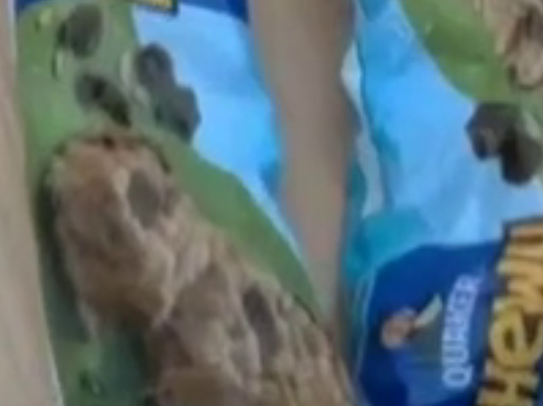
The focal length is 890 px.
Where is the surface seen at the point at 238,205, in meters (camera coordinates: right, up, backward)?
(-0.004, -0.001, -0.120)

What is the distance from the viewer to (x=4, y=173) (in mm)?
138

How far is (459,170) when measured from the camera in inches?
4.88

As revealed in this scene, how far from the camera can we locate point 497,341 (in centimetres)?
11.0

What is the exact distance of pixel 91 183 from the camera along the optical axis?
0.117m

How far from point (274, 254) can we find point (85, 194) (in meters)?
0.026

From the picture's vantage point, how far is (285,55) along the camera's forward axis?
6.16 inches

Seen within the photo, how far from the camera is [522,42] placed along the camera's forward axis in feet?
0.434

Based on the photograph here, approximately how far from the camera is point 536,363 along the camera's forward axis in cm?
11.1

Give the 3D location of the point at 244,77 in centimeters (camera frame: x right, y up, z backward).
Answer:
(-0.4, 1.8, -13.2)

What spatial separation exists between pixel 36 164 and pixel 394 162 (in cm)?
4.9

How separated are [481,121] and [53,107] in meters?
0.059

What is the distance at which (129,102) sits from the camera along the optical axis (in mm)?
124

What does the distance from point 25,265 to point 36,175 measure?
18 mm

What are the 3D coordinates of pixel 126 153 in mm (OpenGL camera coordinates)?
(-19, 6, -120)

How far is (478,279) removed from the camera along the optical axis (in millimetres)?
115
